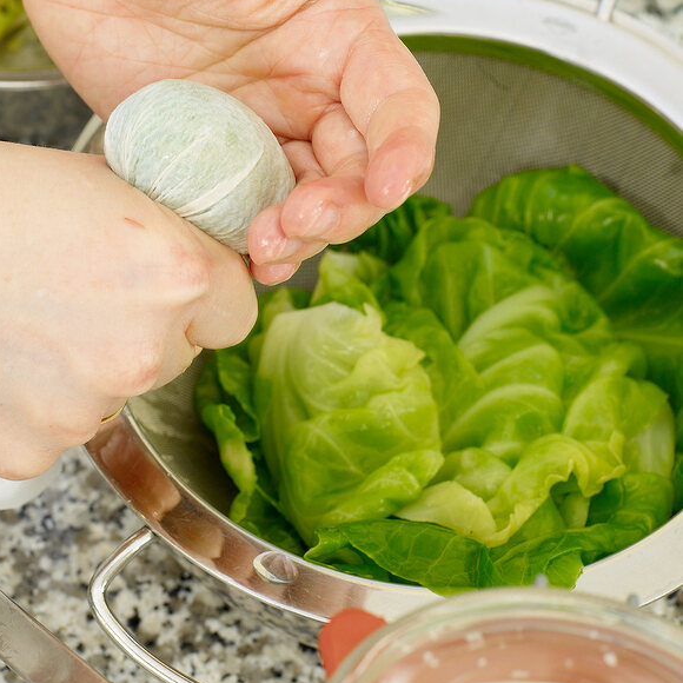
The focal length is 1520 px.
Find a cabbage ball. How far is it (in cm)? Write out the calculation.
Position in the image: (199, 156)
Endpoints: (115, 106), (279, 204)
Size in the image = sqrt((279 - 115)^2 + (204 - 106)^2) = 191 px
Actual size ≈ 4.6 cm
Depth = focal length * actual size / size in the image = 1520 * 4.6 / 191 = 36.6 cm
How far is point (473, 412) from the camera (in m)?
0.43
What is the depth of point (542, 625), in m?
0.28
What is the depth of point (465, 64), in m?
0.47
